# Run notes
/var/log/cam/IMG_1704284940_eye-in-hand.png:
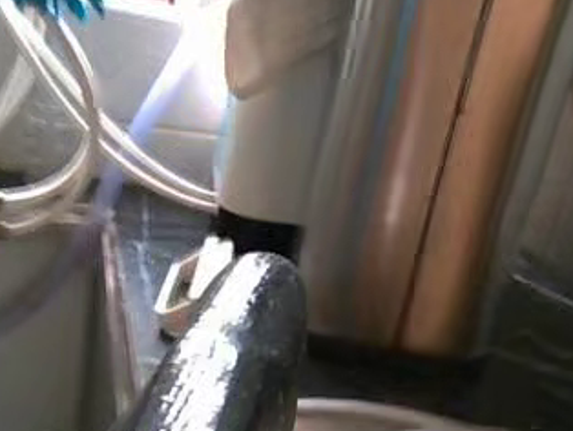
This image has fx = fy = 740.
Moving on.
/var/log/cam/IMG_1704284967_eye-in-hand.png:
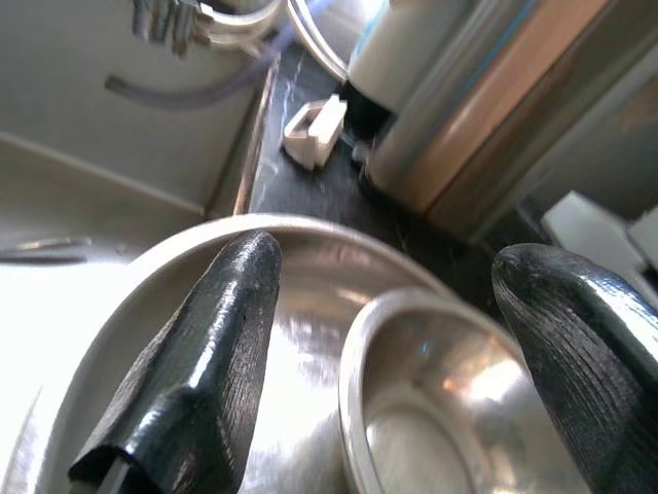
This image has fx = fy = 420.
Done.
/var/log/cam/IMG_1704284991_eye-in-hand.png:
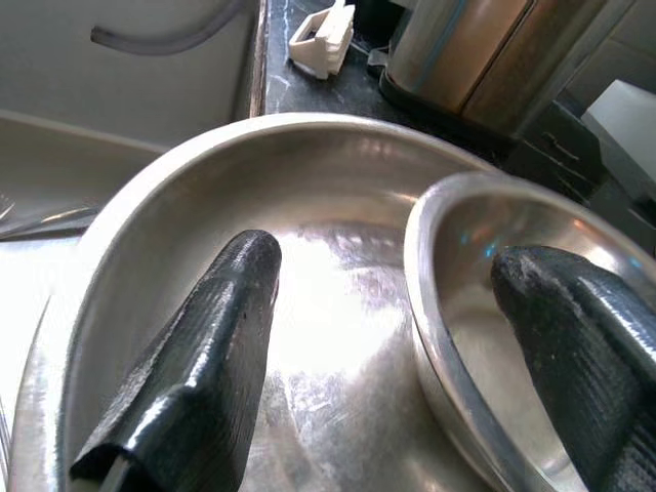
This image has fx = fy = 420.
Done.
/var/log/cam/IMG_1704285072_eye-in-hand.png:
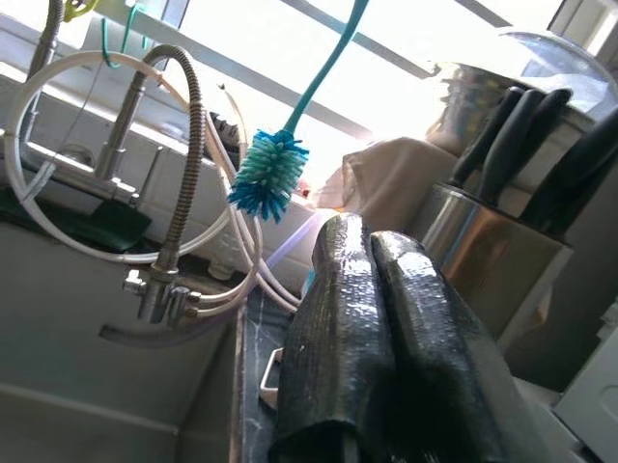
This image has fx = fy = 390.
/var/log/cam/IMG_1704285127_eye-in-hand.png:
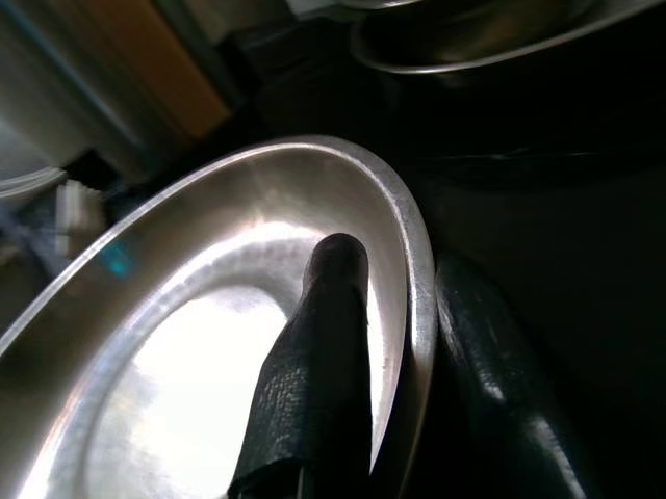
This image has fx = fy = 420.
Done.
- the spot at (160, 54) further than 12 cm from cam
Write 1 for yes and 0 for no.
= 1
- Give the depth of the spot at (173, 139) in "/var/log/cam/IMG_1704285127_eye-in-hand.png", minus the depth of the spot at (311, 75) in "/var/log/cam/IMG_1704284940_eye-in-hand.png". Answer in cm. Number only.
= -13.1
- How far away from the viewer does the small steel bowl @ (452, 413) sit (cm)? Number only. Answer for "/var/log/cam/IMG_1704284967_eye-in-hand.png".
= 17.7
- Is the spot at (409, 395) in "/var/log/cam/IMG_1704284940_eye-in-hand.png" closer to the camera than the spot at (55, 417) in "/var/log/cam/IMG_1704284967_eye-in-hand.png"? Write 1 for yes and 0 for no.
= 0
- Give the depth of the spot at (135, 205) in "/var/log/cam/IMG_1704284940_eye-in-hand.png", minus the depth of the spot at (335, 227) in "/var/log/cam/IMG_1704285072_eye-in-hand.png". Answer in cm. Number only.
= 43.4
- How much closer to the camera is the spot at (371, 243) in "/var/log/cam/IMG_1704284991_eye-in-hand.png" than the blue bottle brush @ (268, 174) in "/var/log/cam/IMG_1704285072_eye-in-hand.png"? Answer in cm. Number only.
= 20.5
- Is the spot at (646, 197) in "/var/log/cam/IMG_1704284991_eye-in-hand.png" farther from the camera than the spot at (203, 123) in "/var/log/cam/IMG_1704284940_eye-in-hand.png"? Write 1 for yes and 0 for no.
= 0
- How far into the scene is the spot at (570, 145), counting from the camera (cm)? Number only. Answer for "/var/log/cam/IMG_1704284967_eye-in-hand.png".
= 27.7
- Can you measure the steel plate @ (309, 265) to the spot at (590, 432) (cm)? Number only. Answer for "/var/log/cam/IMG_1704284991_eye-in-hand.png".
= 9.6
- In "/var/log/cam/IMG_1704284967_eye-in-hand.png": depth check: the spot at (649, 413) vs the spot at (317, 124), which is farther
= spot at (317, 124)
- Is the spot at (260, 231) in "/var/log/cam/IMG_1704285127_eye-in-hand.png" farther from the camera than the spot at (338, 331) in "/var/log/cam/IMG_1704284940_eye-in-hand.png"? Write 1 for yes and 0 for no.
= 0
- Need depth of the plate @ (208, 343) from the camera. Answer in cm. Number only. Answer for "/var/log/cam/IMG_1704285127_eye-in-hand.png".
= 16.9
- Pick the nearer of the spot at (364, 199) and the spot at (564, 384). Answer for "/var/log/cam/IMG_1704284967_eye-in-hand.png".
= spot at (564, 384)
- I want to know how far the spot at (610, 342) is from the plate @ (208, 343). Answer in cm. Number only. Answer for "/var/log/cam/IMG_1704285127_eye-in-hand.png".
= 13.8
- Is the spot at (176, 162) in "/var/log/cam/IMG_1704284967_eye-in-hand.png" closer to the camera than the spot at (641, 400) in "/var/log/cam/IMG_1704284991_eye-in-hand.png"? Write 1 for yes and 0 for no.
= 0
